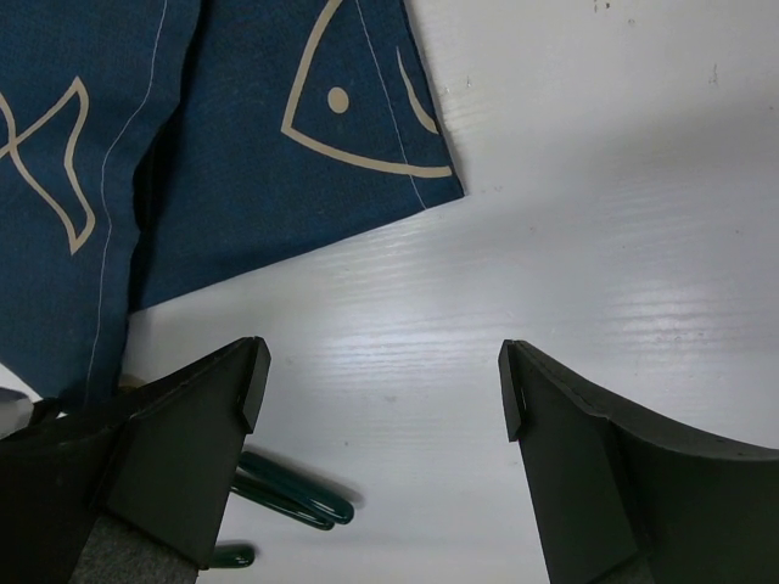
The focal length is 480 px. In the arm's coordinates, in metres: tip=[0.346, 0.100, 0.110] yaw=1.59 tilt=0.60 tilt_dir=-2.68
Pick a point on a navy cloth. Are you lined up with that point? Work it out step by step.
Navy cloth: pixel (258, 191)
Where the gripper would land if lowered vertically: (443, 267)
Offset right in the picture: about -0.095 m
Offset up in the picture: about 0.034 m
Picture right, in the arm's axes = (cos(yaw), sin(yaw)) = (cos(1.59), sin(1.59)) = (-0.019, 1.000)
Picture up, in the arm's axes = (-sin(yaw), cos(yaw)) = (-1.000, -0.019)
Move = offset right * picture right + offset up * picture up = -0.095 * (-0.019, 1.000) + 0.034 * (-1.000, -0.019) = (-0.032, -0.096) m
Goal = tip + move = (0.346, 0.100) + (-0.032, -0.096) = (0.314, 0.004) m
Length of the move = sqrt((-0.032)^2 + (-0.096)^2) = 0.101 m
Lined up (within 0.02 m)? 0.101 >= 0.02, so no
